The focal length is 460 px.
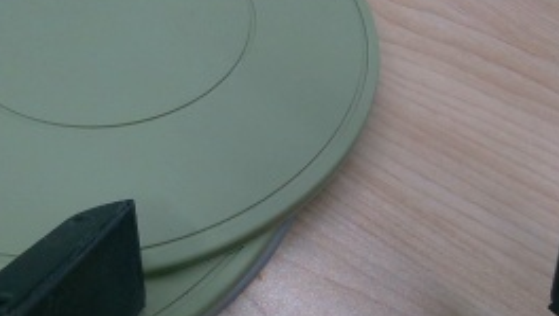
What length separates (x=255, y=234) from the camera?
0.369 feet

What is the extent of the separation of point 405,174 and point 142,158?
7.5 cm

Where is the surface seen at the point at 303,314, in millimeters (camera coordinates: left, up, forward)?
(-6, -39, 111)

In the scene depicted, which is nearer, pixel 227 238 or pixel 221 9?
pixel 227 238

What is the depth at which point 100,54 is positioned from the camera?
12.1cm

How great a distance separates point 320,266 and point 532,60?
0.381 ft

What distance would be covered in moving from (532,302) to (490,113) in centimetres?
6.4

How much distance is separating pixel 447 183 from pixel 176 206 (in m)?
0.081

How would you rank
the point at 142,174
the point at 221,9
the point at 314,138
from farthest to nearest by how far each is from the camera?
1. the point at 221,9
2. the point at 314,138
3. the point at 142,174

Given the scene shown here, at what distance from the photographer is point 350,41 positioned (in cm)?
14.2

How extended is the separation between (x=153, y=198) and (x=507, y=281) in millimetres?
94

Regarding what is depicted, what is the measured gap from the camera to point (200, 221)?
0.353 ft

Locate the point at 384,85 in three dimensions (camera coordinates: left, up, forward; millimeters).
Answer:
(-35, 24, 155)

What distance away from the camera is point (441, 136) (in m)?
0.144

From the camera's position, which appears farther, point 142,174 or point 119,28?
point 119,28

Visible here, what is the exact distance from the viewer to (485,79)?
160 millimetres

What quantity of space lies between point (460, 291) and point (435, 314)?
1.0cm

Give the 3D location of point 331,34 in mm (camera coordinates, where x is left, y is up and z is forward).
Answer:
(-16, 37, 143)

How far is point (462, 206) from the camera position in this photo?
0.131 m

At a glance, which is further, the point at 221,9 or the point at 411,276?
the point at 221,9

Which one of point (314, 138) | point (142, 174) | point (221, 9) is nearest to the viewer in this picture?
point (142, 174)

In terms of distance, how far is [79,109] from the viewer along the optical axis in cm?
10.9

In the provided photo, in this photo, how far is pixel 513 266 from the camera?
12.1 centimetres
